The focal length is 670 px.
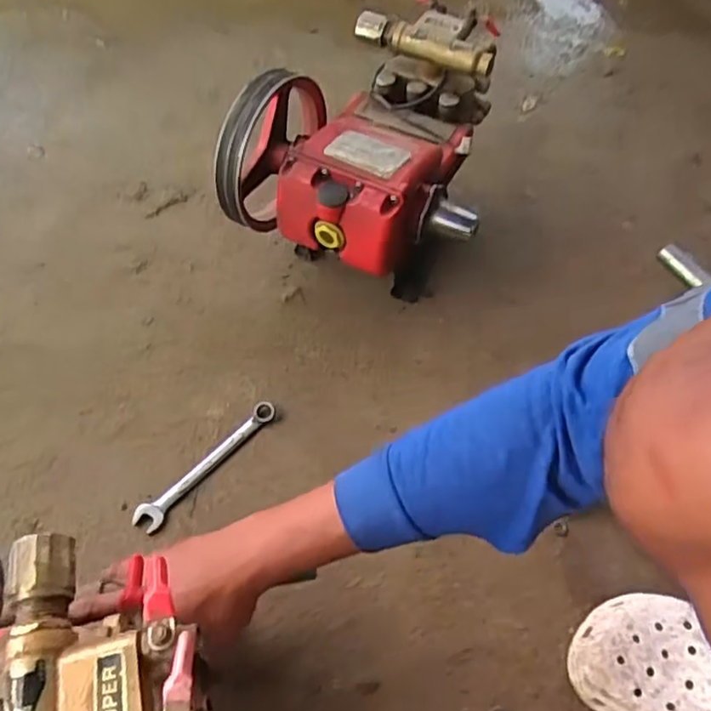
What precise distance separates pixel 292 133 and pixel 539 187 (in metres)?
0.361

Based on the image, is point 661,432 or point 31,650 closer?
point 661,432

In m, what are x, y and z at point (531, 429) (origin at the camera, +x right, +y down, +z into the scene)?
(0.113, 0.048, 0.435)

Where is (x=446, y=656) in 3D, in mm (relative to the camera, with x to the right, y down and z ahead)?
(80, 265, 594)

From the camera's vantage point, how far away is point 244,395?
0.748 meters

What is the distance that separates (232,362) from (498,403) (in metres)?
0.405

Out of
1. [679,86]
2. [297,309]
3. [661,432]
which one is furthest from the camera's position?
[679,86]

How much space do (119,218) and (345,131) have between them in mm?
361

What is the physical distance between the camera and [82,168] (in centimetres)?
99.5

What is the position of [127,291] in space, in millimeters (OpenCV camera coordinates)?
(-284, -80, 831)

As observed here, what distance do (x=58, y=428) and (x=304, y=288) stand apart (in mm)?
326

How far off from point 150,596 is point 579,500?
0.276 metres

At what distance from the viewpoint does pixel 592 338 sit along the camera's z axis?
1.388 feet

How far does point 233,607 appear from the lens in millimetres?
491

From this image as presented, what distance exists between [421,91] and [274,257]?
10.77 inches

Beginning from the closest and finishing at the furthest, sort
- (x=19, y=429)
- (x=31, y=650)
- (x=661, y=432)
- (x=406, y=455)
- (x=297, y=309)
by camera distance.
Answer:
(x=661, y=432) < (x=31, y=650) < (x=406, y=455) < (x=19, y=429) < (x=297, y=309)

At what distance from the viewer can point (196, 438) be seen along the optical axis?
2.356 ft

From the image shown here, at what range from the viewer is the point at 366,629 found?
0.605 metres

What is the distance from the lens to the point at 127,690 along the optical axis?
31.3cm

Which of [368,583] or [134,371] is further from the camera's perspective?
[134,371]

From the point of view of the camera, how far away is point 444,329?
0.804 metres

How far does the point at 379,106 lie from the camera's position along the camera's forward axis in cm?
79.3

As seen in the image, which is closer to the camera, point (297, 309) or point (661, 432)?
point (661, 432)
